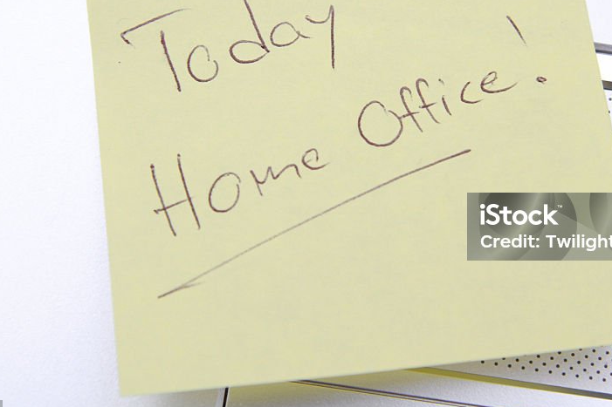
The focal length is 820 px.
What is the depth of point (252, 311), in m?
0.117
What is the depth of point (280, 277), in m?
0.118
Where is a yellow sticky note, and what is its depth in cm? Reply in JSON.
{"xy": [346, 136], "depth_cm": 12.3}
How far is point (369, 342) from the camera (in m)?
0.117
